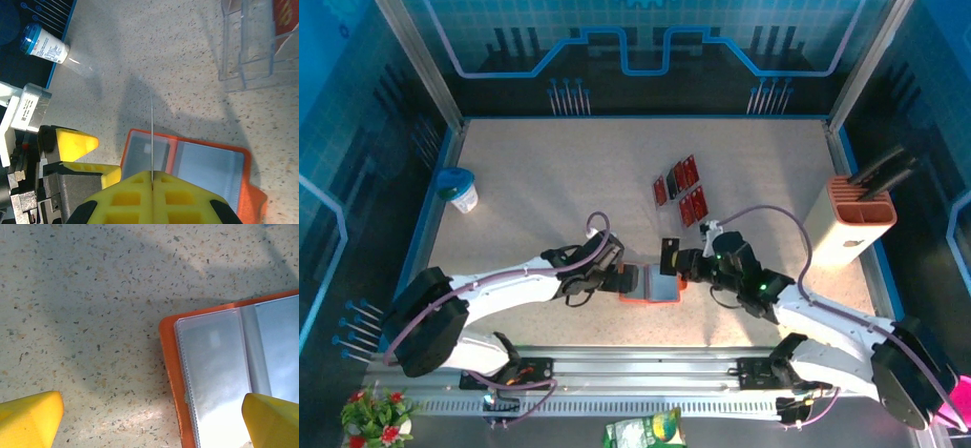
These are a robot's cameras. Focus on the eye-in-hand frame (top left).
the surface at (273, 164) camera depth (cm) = 15
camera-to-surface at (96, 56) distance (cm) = 43
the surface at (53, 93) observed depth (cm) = 56
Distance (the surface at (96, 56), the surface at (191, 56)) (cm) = 27
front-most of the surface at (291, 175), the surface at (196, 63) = surface at (291, 175)
